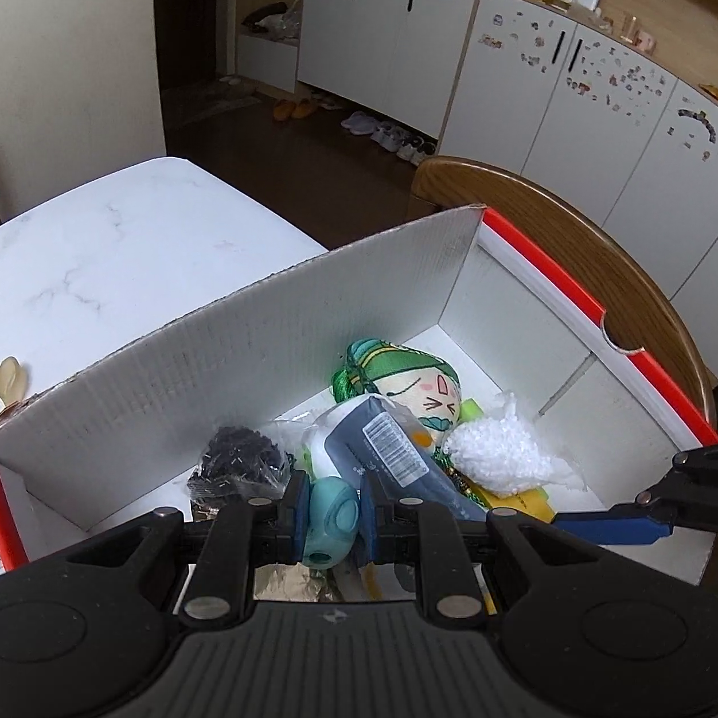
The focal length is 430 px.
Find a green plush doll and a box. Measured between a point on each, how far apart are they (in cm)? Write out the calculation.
Green plush doll: pixel (419, 381), depth ≈ 22.2 cm
Box: pixel (454, 285), depth ≈ 27.8 cm
Offset across the image ≈ 7.4 cm
Depth offset = 27.8 - 22.2 = 5.6 cm
Straight-line distance = √(offset across the image² + depth offset²) = √(7.4² + 5.6²) = 9.3 cm
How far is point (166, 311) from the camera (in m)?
0.297
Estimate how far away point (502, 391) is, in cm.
28.6
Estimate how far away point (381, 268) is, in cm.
21.3
